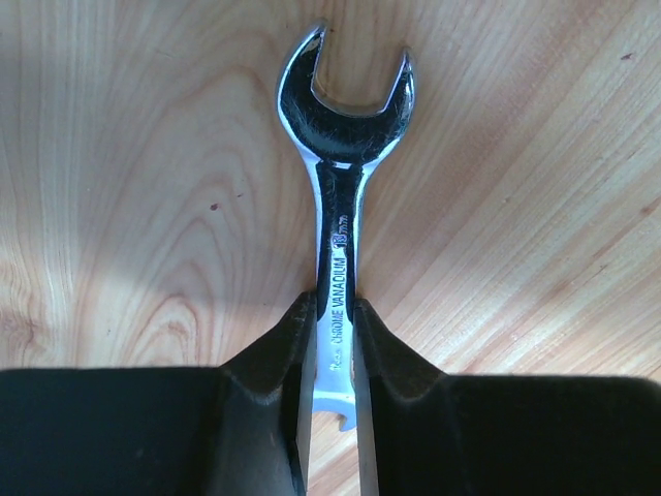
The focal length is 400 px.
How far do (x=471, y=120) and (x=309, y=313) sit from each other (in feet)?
0.23

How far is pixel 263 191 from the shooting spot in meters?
0.12

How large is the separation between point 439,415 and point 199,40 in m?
0.10

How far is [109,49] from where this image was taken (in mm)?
97

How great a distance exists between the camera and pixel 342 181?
11.5cm

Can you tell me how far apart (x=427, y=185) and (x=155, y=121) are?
78 mm

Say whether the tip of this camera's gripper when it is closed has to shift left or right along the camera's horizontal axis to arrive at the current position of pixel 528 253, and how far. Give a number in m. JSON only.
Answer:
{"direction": "right", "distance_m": 0.065}

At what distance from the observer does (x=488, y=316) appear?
15.4 cm

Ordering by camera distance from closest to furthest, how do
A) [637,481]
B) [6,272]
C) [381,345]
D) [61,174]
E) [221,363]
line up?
[637,481], [381,345], [61,174], [6,272], [221,363]

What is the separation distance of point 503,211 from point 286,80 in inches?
2.97

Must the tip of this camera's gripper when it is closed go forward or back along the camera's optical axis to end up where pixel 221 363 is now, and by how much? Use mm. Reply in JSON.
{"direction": "forward", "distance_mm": 24}

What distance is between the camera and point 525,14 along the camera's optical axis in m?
0.09

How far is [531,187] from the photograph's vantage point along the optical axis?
0.12 meters

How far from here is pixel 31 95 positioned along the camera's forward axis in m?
0.10

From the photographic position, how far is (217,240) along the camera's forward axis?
0.13 meters

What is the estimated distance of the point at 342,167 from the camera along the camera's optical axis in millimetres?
112

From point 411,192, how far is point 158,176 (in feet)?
0.25

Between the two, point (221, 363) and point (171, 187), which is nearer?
point (171, 187)

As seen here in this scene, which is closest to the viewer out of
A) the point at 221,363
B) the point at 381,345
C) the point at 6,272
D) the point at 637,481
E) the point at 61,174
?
the point at 637,481

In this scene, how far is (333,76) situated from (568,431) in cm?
9.3

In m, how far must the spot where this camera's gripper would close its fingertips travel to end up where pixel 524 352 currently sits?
0.09

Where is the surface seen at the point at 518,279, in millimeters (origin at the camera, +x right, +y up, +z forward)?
(65, -10, 143)

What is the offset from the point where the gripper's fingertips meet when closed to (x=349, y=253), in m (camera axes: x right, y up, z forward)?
(0.005, 0.018, -0.018)

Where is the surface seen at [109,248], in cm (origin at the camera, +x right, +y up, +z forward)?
(-7.7, 0.1, 13.5)

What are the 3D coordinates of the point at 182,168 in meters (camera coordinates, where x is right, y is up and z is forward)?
(-0.045, 0.024, 0.117)

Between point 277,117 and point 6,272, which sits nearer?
point 277,117

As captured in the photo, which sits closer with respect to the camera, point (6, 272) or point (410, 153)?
point (410, 153)
